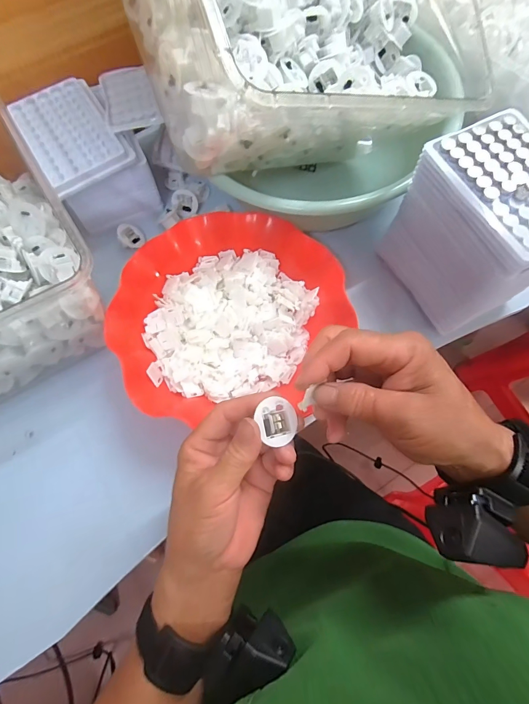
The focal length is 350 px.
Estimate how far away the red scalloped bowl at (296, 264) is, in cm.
36.3
